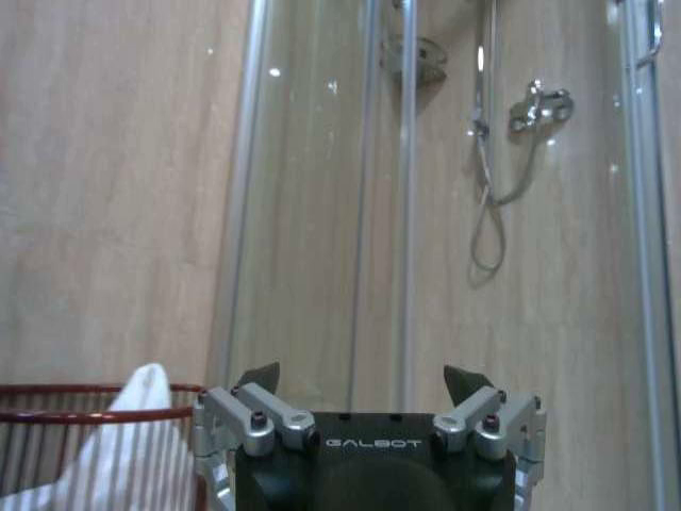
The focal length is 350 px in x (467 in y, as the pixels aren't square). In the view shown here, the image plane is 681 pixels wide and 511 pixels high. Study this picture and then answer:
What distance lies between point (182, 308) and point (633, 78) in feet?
4.567

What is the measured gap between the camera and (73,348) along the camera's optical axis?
58.4cm

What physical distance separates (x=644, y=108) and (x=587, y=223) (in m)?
0.291

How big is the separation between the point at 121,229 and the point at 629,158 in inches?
54.95

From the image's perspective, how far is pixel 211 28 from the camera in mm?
826

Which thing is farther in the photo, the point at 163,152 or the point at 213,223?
the point at 213,223

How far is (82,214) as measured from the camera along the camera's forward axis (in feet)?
1.980

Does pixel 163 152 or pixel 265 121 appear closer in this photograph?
pixel 163 152

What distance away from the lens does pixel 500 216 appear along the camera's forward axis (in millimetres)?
1329

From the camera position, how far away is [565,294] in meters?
1.165

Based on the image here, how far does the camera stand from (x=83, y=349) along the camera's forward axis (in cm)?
59.5

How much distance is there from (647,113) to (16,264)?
5.075 ft

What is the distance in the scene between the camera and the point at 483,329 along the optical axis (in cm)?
128.6

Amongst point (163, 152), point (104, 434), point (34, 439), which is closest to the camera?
point (104, 434)

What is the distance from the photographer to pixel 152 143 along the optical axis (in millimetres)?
706

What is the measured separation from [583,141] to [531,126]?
0.180 meters

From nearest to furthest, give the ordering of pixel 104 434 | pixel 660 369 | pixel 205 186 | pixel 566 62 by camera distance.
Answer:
pixel 104 434 < pixel 205 186 < pixel 660 369 < pixel 566 62

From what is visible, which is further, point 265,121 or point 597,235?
point 597,235

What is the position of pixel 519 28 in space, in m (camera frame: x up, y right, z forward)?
(0.715, 0.709, 1.425)

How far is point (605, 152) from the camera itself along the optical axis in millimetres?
1169

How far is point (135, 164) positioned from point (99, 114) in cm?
8.5

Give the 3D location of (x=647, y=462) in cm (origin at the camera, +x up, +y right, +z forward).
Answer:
(-41.5, 81.3, 94.1)

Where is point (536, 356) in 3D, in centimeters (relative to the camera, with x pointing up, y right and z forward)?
(-24.8, 64.4, 117.7)
